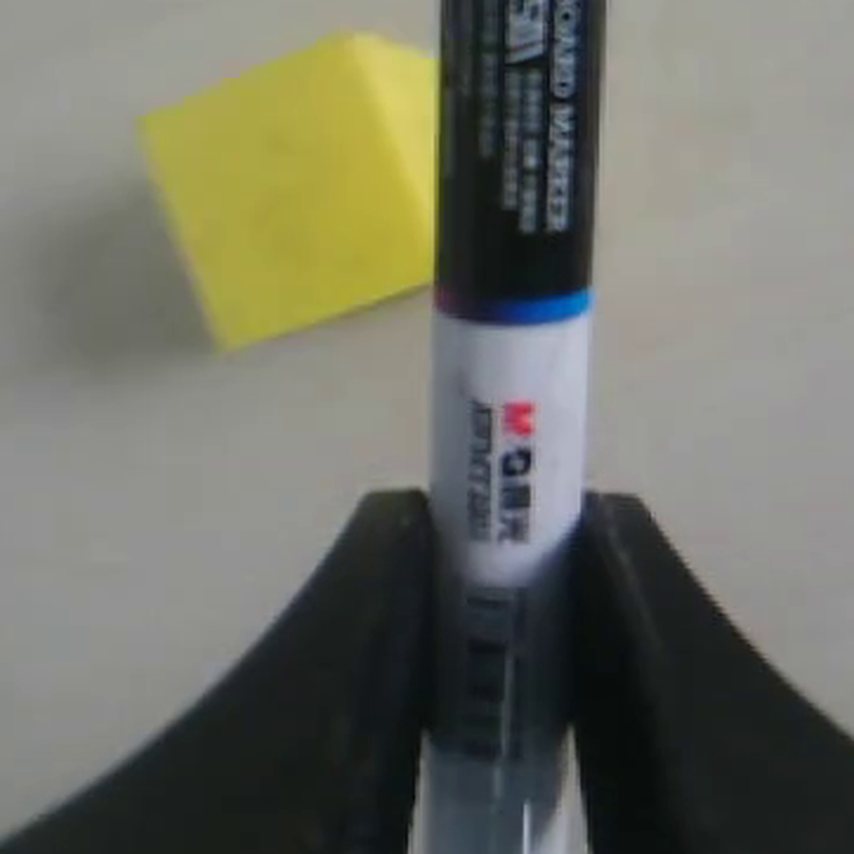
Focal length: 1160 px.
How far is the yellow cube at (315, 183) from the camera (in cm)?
26.6
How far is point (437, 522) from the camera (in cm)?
10.2
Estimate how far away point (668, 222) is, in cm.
29.7
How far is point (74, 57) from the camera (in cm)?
34.0
